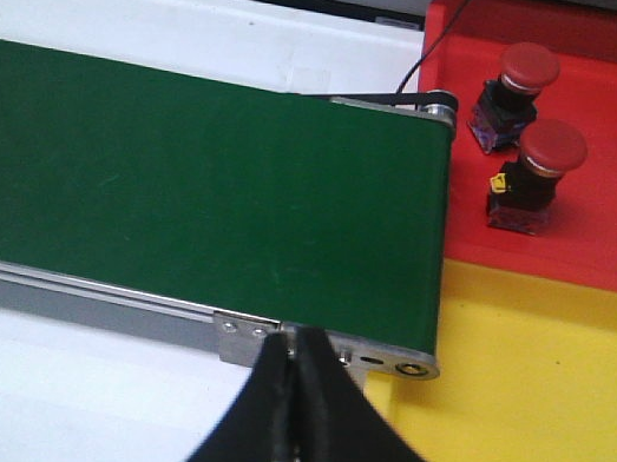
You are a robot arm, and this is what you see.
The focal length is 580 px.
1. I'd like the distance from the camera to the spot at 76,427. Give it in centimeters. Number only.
32.2
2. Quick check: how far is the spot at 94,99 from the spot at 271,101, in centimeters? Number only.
10.7
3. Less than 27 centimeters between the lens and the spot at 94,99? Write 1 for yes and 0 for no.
0
